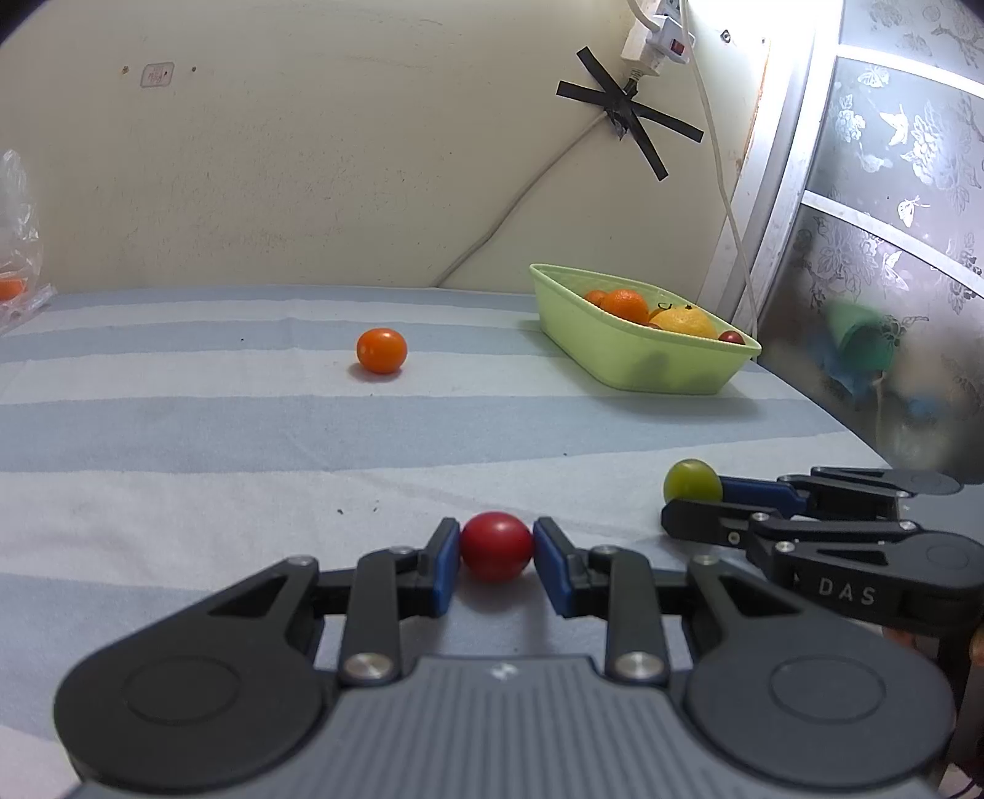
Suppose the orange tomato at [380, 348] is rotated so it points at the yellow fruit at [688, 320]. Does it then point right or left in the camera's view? Right
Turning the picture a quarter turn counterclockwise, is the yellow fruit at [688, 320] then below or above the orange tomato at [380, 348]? Above
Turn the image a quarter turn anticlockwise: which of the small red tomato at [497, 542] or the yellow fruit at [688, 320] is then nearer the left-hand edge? The yellow fruit
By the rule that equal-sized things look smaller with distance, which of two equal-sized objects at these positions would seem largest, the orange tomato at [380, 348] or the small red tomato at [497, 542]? The small red tomato
